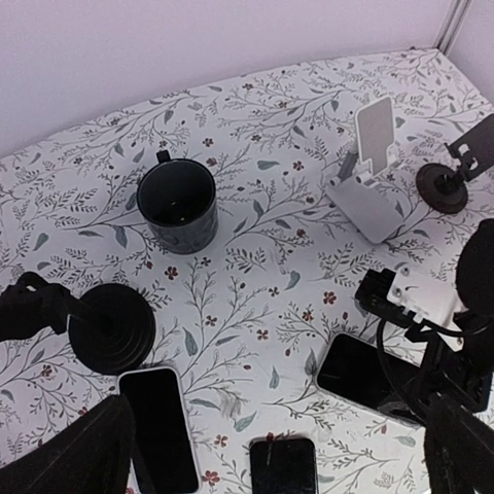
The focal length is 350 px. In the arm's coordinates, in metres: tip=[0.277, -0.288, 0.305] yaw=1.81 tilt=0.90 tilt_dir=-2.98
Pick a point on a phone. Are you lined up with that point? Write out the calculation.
Phone: at (283, 463)
Where the gripper would land, going straight down: (252, 406)
Offset right in the image: about 0.033 m
Offset up in the image: about -0.066 m
Image right, in the arm's axes = (cos(yaw), sin(yaw)) = (cos(1.81), sin(1.81)) = (-0.237, 0.972)
Image up, in the arm's axes = (-sin(yaw), cos(yaw)) = (-0.972, -0.237)
Move = offset right * image right + offset up * image up = 0.033 * (-0.237, 0.972) + (-0.066) * (-0.972, -0.237) = (0.056, 0.048) m
New position = tip + move = (0.277, -0.288) + (0.056, 0.048) = (0.333, -0.240) m
Length of the move = sqrt(0.056^2 + 0.048^2) = 0.074 m
Lined up (within 0.02 m)? 0.074 >= 0.02, so no
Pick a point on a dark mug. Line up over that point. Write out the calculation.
Dark mug: at (175, 198)
Where the gripper would land, going straight down: (252, 406)
Offset right in the image: about -0.105 m
Offset up in the image: about 0.248 m
Image right, in the arm's axes = (cos(yaw), sin(yaw)) = (cos(1.81), sin(1.81)) = (-0.237, 0.972)
Image up, in the arm's axes = (-sin(yaw), cos(yaw)) = (-0.972, -0.237)
Move = offset right * image right + offset up * image up = -0.105 * (-0.237, 0.972) + 0.248 * (-0.972, -0.237) = (-0.216, -0.161) m
New position = tip + move = (0.277, -0.288) + (-0.216, -0.161) = (0.061, -0.449) m
Length of the move = sqrt((-0.216)^2 + (-0.161)^2) = 0.269 m
Lined up before moving (within 0.02 m)? 0.269 >= 0.02, so no
